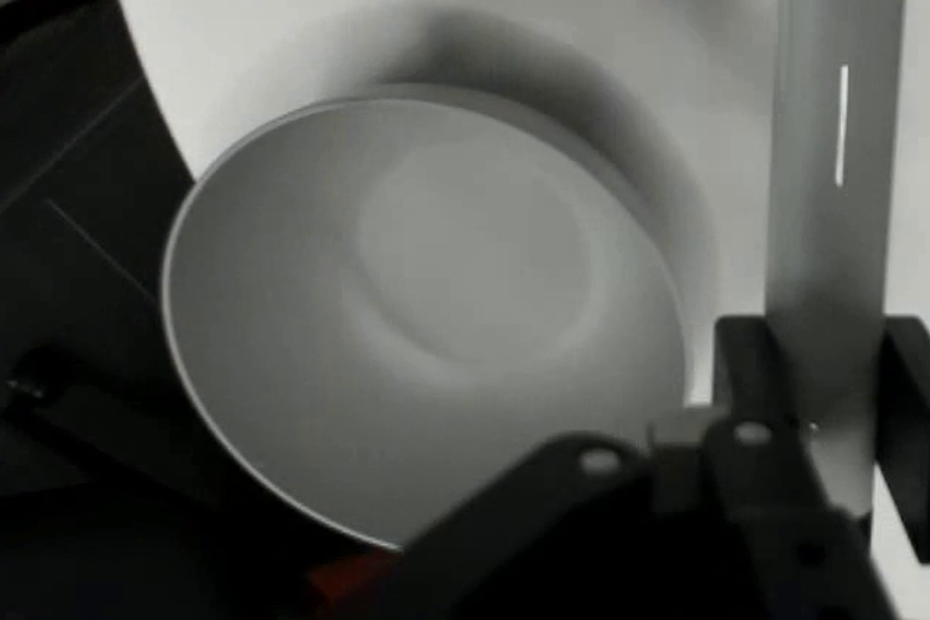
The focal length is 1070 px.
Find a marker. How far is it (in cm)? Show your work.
Pixel: (842, 18)
Opposite edges: (773, 139), (894, 147)
Span in the image = sqrt((894 - 773)**2 + (147 - 139)**2) = 121 px
Real span ~ 1.8 cm
Distance = focal length * real span / span in the image = 1070 * 1.8 / 121 = 15.9 cm
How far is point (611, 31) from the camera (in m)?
0.353
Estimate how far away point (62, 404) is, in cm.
150.9
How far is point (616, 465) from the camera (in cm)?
12.0
